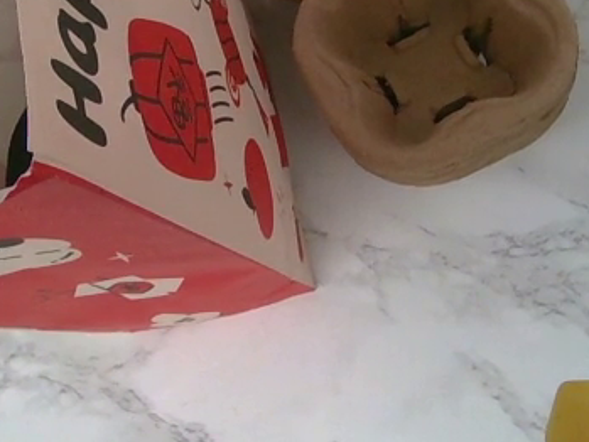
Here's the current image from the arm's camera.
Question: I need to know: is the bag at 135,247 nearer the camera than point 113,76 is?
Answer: no

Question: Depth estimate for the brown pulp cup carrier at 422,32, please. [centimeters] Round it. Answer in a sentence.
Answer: In camera coordinates, the brown pulp cup carrier at 422,32 has a depth of 32 cm.

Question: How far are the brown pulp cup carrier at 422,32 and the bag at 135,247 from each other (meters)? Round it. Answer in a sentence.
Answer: The 3D distance between the brown pulp cup carrier at 422,32 and the bag at 135,247 comes to 0.20 m.

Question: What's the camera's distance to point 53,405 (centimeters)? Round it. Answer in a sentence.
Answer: Point 53,405 is at a depth of 37 cm.

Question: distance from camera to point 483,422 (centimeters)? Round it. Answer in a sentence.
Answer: Measured from the camera, point 483,422 is 32 cm away.

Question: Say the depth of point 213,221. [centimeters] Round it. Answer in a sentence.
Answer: Point 213,221 is at a depth of 19 cm.

